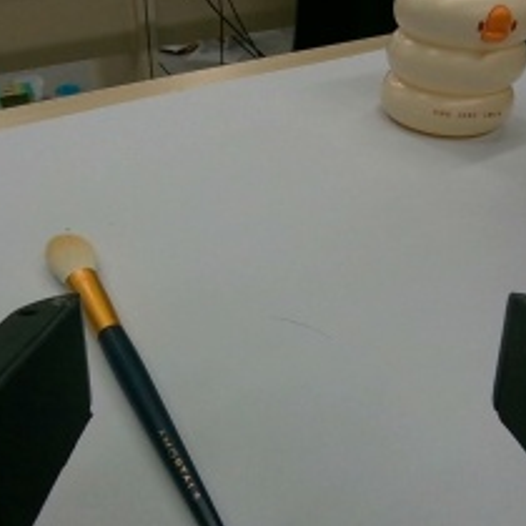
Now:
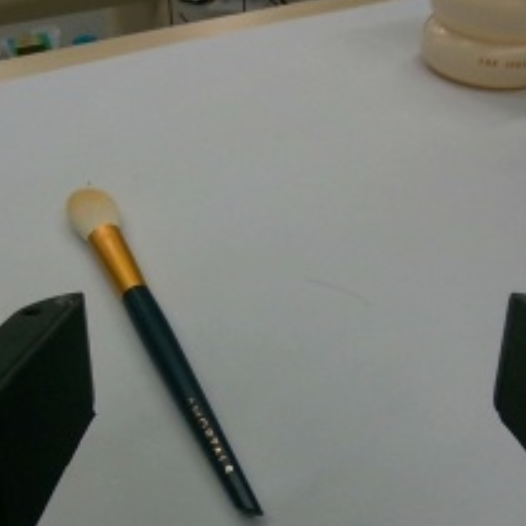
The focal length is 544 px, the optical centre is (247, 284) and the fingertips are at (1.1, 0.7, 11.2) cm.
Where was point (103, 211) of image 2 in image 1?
[81, 255]
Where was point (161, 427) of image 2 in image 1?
[134, 458]
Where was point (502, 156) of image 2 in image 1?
[455, 199]
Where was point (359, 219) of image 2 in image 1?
[324, 259]
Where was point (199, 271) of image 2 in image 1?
[171, 311]
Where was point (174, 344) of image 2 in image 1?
[146, 380]
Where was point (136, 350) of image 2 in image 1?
[110, 387]
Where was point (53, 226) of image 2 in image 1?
[33, 269]
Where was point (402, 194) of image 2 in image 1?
[363, 235]
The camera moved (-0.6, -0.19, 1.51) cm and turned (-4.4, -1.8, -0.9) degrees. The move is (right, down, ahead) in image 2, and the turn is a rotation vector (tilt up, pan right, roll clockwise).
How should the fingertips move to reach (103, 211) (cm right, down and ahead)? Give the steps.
Match in image 1: (81, 255)
Lens distortion: small
Corrected for the turn = (81, 255) rotated by (4.4, 1.8, 0.9) degrees = (99, 211)
Shift in x = 99 − 103 = -4 px, too small to triangulate
Estimated depth ≈ 26.0 cm
Right of the camera = (x − centre x) × depth ÷ focal length = (103 − 247) × 26.0 ÷ 544 = -6.9 cm
Down from the camera = (y − centre y) × depth ÷ focal length = (211 − 284) × 26.0 ÷ 544 = -3.5 cm
From the fingertips = (right, down, depth) − fingertips = (-6.9, -3.5, 26.0) − (1.1, 0.7, 11.2) = (-8.0, -4.2, 14.8) cm
Would closing now pinch that exact spot? no
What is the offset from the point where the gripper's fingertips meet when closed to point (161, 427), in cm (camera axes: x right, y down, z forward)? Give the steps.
Match in image 1: (134, 458)
Lens distortion: small, but the point shifts too little to triangulate reliably
Estimated depth ≈ 18.7 cm
Right of the camera = (x − centre x) × depth ÷ focal length = (161 − 247) × 18.7 ÷ 544 = -3.0 cm
Down from the camera = (y − centre y) × depth ÷ focal length = (427 − 284) × 18.7 ÷ 544 = 4.9 cm
From the fingertips = (right, down, depth) − fingertips = (-3.0, 4.9, 18.7) − (1.1, 0.7, 11.2) = (-4.1, 4.2, 7.5) cm
Would closing now pinch that exact spot? no
